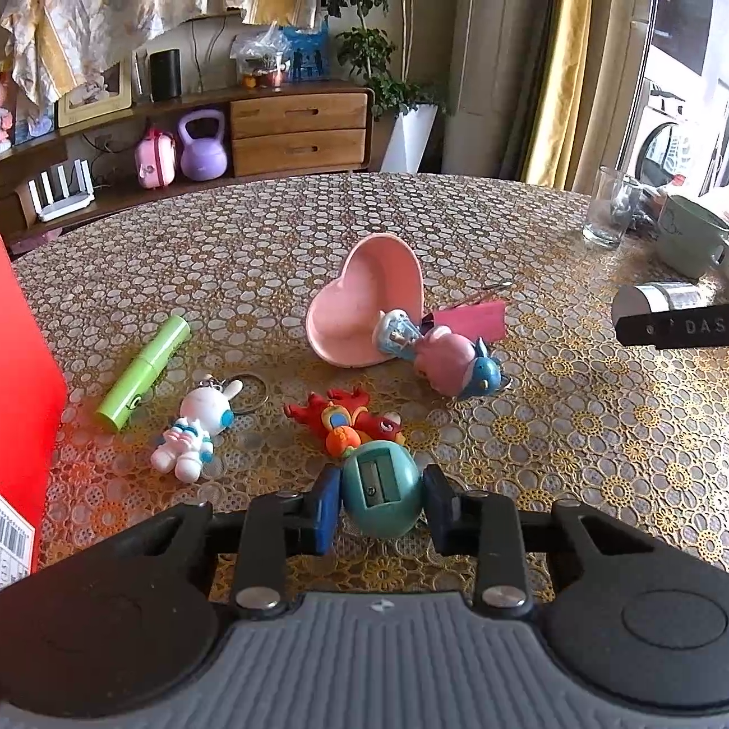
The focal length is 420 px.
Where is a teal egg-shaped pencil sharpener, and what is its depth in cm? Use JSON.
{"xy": [381, 488], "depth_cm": 13.0}
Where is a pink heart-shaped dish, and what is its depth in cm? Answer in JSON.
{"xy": [369, 303], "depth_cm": 22.8}
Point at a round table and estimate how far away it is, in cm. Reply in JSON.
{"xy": [274, 247], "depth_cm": 32.8}
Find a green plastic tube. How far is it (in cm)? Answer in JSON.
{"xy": [145, 373], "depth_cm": 20.1}
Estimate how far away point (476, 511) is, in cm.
10.3
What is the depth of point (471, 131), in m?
1.515
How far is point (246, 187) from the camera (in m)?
0.431
